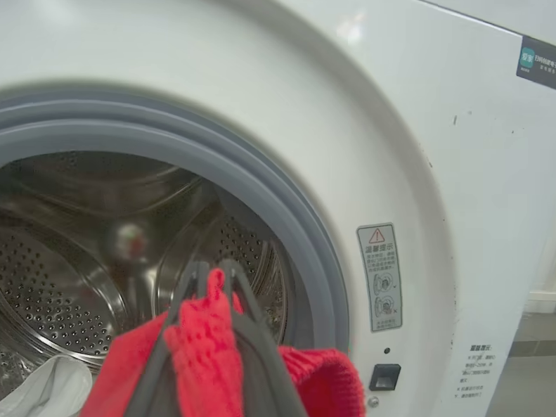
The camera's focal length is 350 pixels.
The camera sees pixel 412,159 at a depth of two hundred twenty-two millimetres.
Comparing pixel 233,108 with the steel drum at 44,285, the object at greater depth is the steel drum at 44,285.
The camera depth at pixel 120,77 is one hundred sixty-two millimetres.
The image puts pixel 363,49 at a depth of two hundred three millimetres.
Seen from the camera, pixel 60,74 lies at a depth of one hundred fifty-one millimetres.
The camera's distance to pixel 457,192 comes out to two hundred thirty-seven millimetres.
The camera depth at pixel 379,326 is two hundred fifty-seven millimetres.
